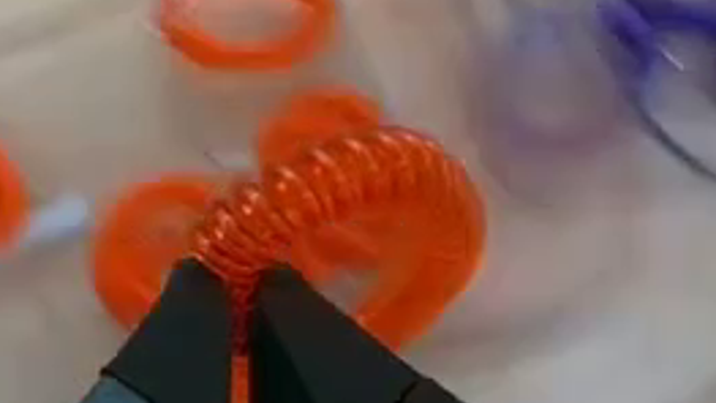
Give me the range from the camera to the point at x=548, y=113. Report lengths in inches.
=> 12.3 inches
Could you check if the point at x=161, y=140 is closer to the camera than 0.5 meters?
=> Yes
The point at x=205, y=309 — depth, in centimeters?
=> 9.2 centimeters
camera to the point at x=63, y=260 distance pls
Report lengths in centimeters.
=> 27.5 centimeters
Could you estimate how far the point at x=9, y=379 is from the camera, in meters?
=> 0.266 meters
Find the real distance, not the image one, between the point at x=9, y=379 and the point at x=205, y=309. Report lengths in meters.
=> 0.203 meters
